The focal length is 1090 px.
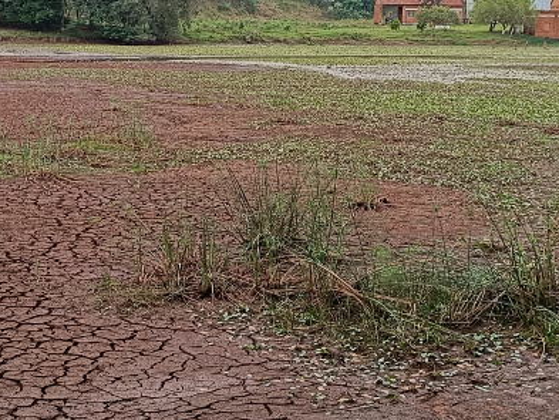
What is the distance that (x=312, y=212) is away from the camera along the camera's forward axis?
782 cm

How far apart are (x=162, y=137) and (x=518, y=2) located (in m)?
58.3

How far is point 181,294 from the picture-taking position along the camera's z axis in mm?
7175

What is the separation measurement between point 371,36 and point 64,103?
46490 millimetres

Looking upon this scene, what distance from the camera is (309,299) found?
699 centimetres

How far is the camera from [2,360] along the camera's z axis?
589cm

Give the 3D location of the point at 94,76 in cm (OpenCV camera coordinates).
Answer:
(-539, -389, 3133)

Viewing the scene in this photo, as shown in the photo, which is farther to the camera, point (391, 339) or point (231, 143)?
point (231, 143)

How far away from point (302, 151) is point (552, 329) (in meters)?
8.29

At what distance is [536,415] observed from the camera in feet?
17.4

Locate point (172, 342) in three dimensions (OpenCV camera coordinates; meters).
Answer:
(-0.62, 0.76, 6.30)

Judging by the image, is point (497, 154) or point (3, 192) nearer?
point (3, 192)

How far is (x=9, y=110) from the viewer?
66.3 ft

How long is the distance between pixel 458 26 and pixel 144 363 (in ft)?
237

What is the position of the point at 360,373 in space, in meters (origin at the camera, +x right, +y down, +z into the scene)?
(0.42, 0.86, 5.84)

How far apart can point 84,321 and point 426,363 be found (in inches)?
82.3

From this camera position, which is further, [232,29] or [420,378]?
[232,29]

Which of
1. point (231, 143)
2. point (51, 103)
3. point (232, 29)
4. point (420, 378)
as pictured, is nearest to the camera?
point (420, 378)

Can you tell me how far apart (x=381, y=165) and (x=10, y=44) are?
43428mm

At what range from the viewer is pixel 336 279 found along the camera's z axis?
686cm

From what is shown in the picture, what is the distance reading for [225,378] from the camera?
18.9ft

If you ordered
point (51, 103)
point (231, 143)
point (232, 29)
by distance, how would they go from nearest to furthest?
point (231, 143), point (51, 103), point (232, 29)

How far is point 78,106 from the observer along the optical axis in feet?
69.9
